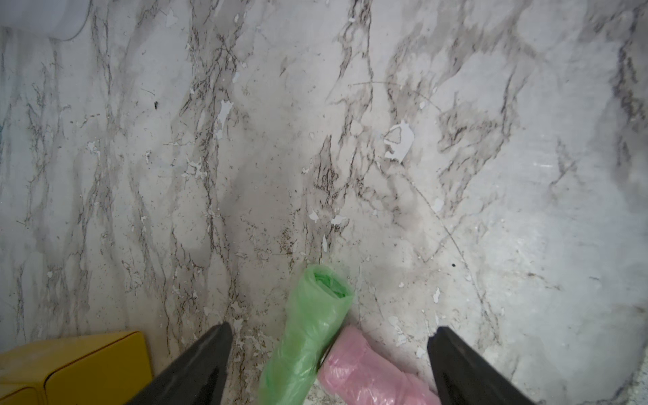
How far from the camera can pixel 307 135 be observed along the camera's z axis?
0.597 feet

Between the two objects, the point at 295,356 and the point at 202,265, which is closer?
the point at 295,356

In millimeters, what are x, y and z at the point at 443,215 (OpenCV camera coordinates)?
(79, 6, 155)

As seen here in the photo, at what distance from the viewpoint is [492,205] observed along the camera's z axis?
0.479ft

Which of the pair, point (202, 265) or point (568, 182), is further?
point (202, 265)

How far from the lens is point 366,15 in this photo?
164 millimetres

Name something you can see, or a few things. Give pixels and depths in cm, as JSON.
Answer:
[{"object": "pink roll", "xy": [368, 379], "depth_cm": 15.1}, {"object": "loose green roll", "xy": [312, 326], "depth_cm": 14.9}]

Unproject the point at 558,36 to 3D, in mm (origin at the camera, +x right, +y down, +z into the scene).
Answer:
(135, -93, 132)

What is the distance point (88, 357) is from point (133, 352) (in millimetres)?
42

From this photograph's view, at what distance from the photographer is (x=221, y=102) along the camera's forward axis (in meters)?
0.205

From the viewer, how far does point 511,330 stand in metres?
0.146

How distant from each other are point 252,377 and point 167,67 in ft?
0.948

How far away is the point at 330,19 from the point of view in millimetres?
172

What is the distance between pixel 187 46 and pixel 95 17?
0.449 ft

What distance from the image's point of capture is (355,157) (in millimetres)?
171

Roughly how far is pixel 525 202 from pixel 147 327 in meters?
0.360

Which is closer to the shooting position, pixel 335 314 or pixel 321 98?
pixel 335 314

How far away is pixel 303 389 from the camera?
0.161 m
